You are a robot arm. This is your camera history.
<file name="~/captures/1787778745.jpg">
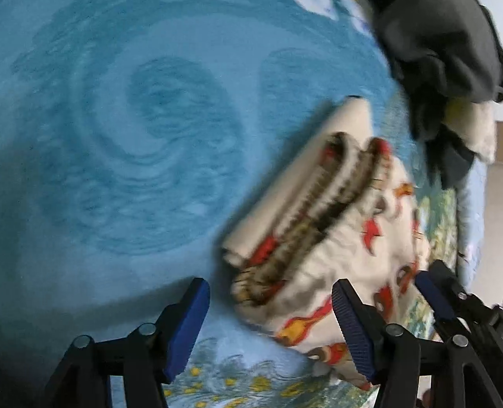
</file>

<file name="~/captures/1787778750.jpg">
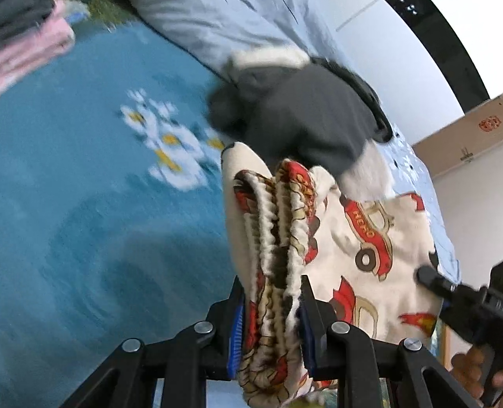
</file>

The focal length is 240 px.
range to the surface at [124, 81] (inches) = 13.2
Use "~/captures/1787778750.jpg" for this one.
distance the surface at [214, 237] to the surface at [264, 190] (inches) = 8.5
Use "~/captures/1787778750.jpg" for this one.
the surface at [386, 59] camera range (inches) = 42.0
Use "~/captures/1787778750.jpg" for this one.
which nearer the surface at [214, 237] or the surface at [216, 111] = surface at [214, 237]
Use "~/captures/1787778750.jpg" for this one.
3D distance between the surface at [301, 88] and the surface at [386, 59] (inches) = 46.6
